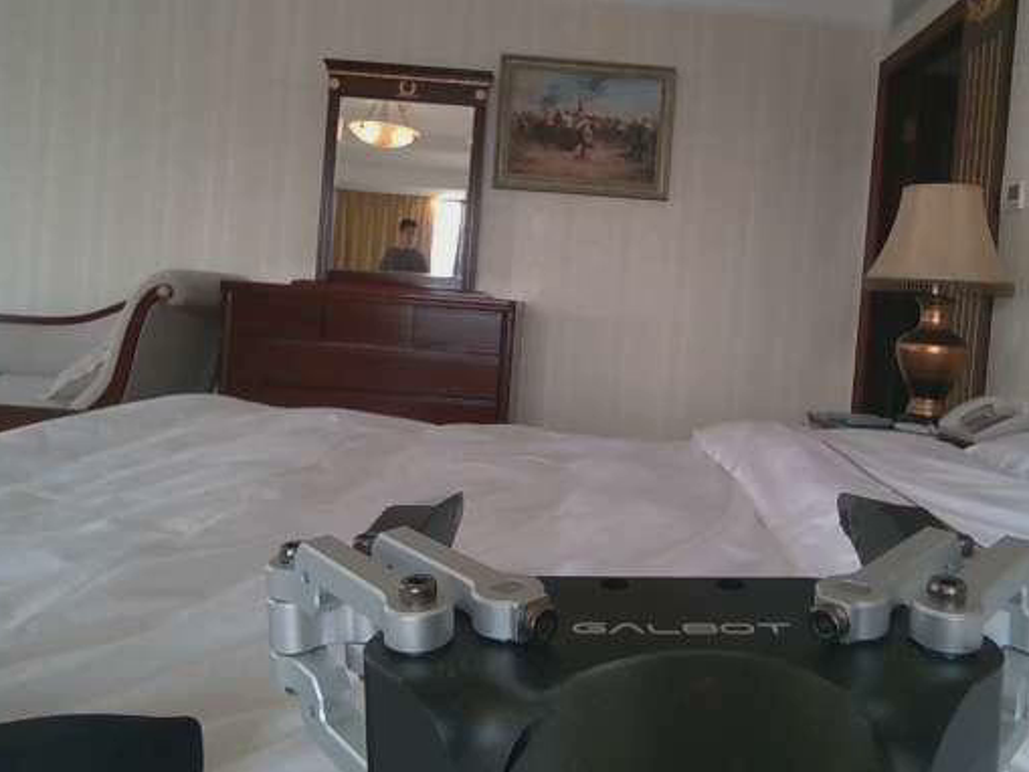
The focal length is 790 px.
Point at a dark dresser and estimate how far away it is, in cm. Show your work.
Location: (393, 350)
Edge pixels: (224, 332), (510, 363)
Size in pixels = sqrt((510 - 224)^2 + (363 - 332)^2) = 288 px
Real size: about 112.6 cm
Depth = focal length * real size / size in pixels = 790 * 112.6 / 288 = 308.9 cm
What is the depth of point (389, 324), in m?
3.128
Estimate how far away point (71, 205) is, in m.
3.510
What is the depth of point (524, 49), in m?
3.592
